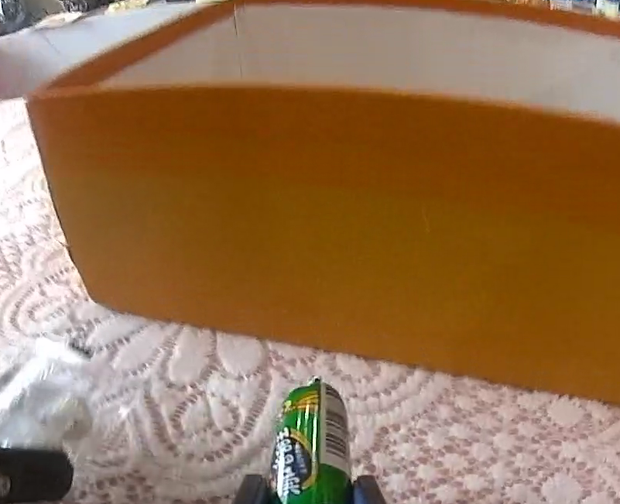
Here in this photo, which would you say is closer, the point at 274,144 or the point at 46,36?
the point at 274,144

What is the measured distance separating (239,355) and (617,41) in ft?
0.96

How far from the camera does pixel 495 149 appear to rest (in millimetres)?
170

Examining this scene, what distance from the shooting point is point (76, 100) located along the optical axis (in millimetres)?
210

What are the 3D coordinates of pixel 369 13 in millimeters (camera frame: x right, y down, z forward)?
(38, -158, 357)

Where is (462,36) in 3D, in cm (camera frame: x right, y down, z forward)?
(9.5, -14.0, 34.5)

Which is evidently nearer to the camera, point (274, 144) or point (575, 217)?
point (575, 217)

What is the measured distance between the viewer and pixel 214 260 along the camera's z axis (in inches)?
9.25

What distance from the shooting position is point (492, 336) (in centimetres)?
21.0

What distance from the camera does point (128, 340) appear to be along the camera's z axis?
261mm

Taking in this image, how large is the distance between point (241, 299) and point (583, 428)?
15.0 centimetres

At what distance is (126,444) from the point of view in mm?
211

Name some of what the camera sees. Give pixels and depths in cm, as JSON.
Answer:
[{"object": "green snack tube", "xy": [309, 443], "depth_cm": 13.1}]

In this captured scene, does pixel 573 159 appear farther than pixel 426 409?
No

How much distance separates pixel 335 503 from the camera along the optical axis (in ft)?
0.39

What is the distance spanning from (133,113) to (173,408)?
4.61 inches

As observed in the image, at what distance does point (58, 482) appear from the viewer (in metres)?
0.14

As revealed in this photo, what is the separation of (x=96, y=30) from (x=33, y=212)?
1.63m
